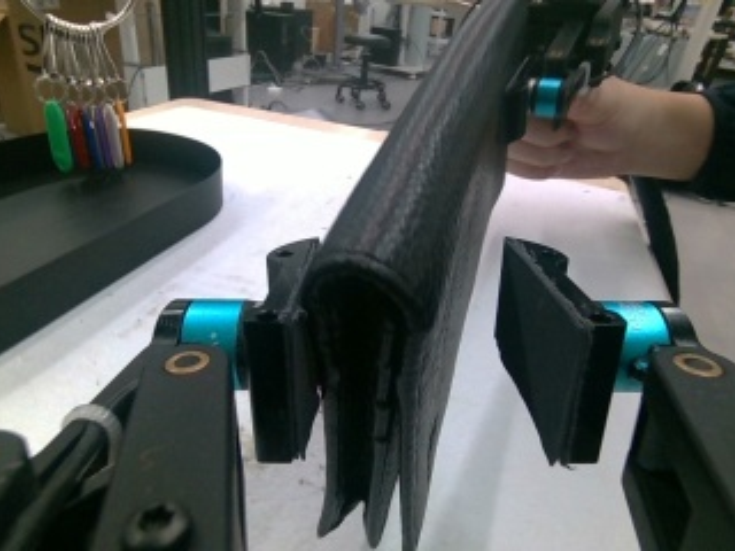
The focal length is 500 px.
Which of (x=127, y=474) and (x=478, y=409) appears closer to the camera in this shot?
(x=127, y=474)

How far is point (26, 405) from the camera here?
0.619 feet

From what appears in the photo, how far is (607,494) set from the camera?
7.08 inches

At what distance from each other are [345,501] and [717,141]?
373 mm

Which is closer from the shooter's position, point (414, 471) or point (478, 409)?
point (414, 471)

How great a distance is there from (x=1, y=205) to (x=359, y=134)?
0.35m

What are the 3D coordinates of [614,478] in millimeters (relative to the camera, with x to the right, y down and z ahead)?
(93, 77, 187)

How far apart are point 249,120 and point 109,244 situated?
0.35m

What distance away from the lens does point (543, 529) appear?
16.5cm

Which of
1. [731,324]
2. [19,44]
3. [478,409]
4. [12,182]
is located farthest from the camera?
[19,44]

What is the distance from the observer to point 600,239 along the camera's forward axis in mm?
372

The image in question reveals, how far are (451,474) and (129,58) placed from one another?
7.542 ft

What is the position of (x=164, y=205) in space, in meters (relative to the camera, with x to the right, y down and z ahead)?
(-0.116, -0.040, 0.285)

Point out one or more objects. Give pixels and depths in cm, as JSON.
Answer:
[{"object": "pouch", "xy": [421, 230], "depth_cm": 8.0}]

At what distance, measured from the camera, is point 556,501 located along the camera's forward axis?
175 mm

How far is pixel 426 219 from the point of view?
3.23 inches

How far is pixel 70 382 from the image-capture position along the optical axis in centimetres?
20.0

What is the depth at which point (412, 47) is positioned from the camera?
3.66 m
